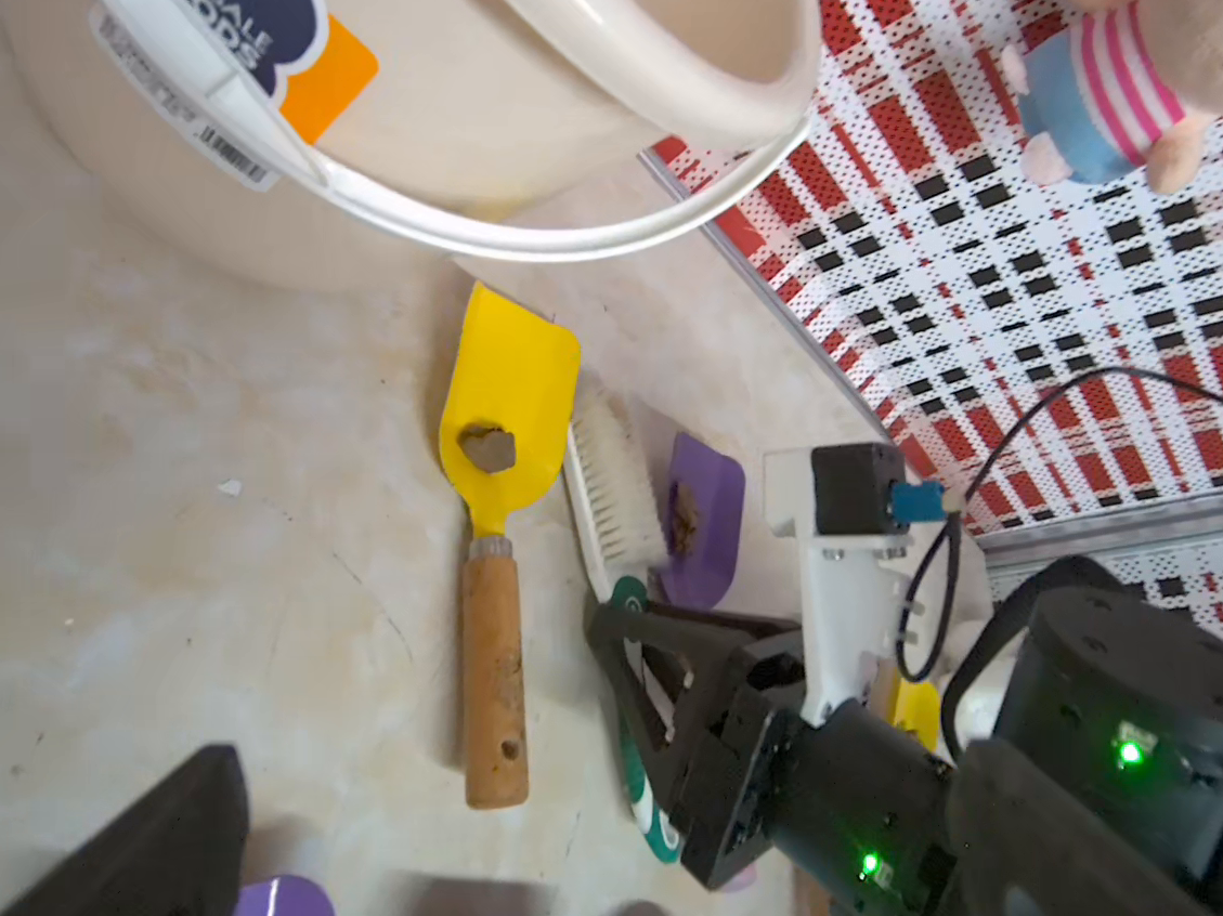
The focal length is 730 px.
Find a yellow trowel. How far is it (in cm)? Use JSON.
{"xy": [516, 358], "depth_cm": 33.6}
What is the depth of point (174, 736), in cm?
20.6
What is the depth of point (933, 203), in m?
0.578
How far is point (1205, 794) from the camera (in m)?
0.179
